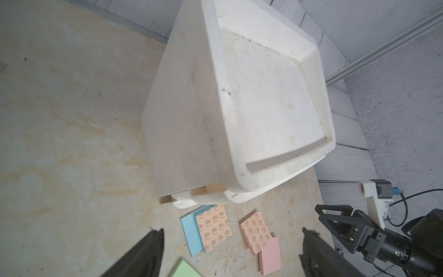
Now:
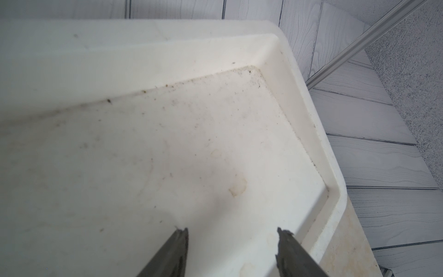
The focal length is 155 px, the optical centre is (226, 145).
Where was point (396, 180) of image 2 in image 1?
[353, 175]
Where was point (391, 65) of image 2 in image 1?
[359, 92]
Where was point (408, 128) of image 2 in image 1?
[364, 137]
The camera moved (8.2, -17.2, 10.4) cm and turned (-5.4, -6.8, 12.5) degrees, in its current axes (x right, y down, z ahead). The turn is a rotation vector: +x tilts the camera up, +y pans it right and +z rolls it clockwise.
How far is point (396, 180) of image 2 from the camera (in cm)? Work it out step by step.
Match in image 1: (353, 175)
Lens distortion: small
With the camera's turn undone = (353, 175) rotated by (5.4, 6.8, -12.5) degrees = (389, 129)
Shift in y = 129 - 180 = -51 px
Pixels from centre = 129 - 145 = -16 px
Depth = (focal length * move down - pixels from centre * move ahead) / shift = (155 * (-17.2) - (-16) * 10.4) / (-51) = (-2666 - (-166.4)) / (-51) = -2499.6 / (-51) = 49.0 cm
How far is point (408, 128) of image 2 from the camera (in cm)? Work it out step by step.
Match in image 1: (364, 137)
Lens distortion: small
With the camera's turn undone = (364, 137) rotated by (5.4, 6.8, -12.5) degrees = (397, 84)
Shift in y = 84 - 128 = -44 px
Pixels from centre = 84 - 145 = -61 px
Depth = (focal length * move down - pixels from centre * move ahead) / shift = (155 * (-17.2) - (-61) * 10.4) / (-44) = (-2666 - (-634.4)) / (-44) = -2031.6 / (-44) = 46.2 cm
